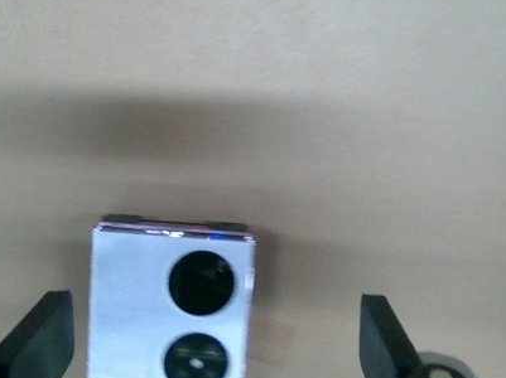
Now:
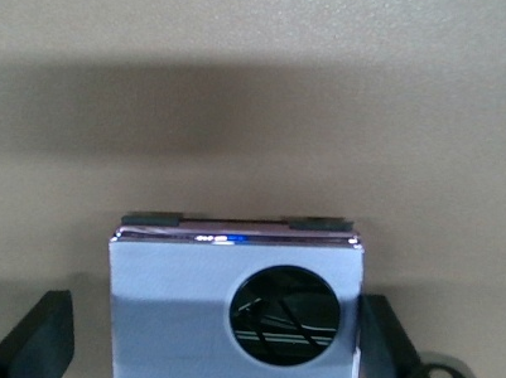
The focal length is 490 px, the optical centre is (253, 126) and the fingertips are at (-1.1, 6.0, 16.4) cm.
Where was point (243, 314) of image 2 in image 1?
[175, 281]
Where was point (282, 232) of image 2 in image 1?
[203, 230]
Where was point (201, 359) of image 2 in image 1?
[147, 310]
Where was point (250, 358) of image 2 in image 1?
[178, 310]
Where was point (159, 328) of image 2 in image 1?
[121, 288]
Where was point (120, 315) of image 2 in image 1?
[96, 280]
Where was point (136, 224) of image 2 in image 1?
[112, 221]
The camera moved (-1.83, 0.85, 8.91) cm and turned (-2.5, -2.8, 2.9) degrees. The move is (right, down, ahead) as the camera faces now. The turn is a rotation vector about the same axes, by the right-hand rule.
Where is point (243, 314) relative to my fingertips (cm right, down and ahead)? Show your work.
In image 1: (175, 281)
Lens distortion: small
Without the rotation = (175, 281) rotated by (2.5, 2.8, -2.9) degrees = (207, 260)
Disparity in y = 260 − 314 = -54 px
Pixels from centre = 260 − 126 = 134 px
Depth = (focal length × move down − pixels from centre × move ahead) ÷ disparity = (490 × 0.85 − 134 × 8.91) ÷ (-54) = (416.5 − 1193.94) ÷ (-54) = -777.44 ÷ (-54) = 14.4 cm
Right of the camera = (x − centre x) × depth ÷ focal length = (243 − 253) × 14.4 ÷ 490 = -0.3 cm
Down from the camera = (y − centre y) × depth ÷ focal length = (314 − 126) × 14.4 ÷ 490 = 5.5 cm
From the fingertips = (right, down, depth) − fingertips = (-0.3, 5.5, 14.4) − (-1.1, 6.0, 16.4) = (0.8, -0.5, -2.0) cm
Is that point where the fingertips would close? yes
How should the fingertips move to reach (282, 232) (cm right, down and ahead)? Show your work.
In image 1: (203, 230)
Lens distortion: small
Without the rotation = (203, 230) rotated by (2.5, 2.8, -2.9) degrees = (232, 209)
Disparity in x = 232 − 282 = -50 px
Pixels from centre = 232 − 253 = -21 px
Depth = (focal length × move right − pixels from centre × move ahead) ÷ disparity = (490 × (-1.83) − (-21) × 8.91) ÷ (-50) = (-896.7 − (-187.11)) ÷ (-50) = -709.59 ÷ (-50) = 14.2 cm
Right of the camera = (x − centre x) × depth ÷ focal length = (282 − 253) × 14.2 ÷ 490 = 0.8 cm
Down from the camera = (y − centre y) × depth ÷ focal length = (232 − 126) × 14.2 ÷ 490 = 3.1 cm
From the fingertips = (right, down, depth) − fingertips = (0.8, 3.1, 14.2) − (-1.1, 6.0, 16.4) = (1.9, -2.9, -2.2) cm
Is that point where the fingertips would close? no
